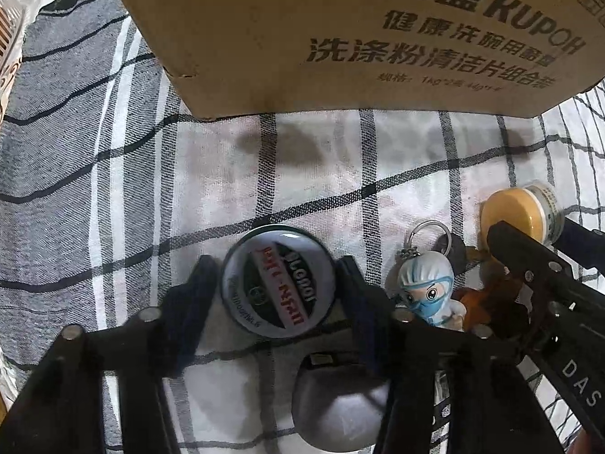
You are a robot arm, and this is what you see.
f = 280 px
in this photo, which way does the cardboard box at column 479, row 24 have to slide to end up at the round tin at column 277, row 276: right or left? left
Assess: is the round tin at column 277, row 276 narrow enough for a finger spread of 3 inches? yep
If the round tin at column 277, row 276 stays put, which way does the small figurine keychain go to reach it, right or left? left
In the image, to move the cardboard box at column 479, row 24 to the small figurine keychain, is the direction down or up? down
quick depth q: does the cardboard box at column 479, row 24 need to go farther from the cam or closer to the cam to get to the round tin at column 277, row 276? farther
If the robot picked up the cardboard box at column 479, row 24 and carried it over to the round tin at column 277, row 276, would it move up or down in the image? down
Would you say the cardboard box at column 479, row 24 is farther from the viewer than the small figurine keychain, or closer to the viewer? closer
